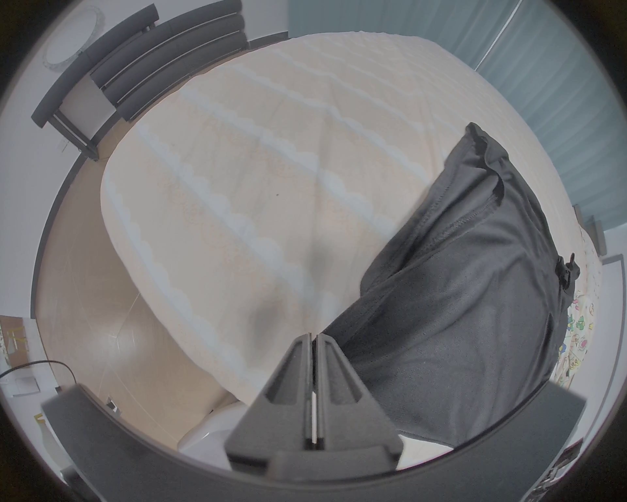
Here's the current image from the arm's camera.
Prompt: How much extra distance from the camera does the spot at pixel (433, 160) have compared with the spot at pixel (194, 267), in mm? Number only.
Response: 32

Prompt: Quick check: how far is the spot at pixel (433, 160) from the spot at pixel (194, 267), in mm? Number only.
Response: 244

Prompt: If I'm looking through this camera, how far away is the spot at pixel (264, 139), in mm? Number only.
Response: 136

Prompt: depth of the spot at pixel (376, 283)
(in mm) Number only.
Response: 113

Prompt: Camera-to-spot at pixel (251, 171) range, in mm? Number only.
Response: 128

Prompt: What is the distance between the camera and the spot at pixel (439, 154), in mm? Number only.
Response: 145

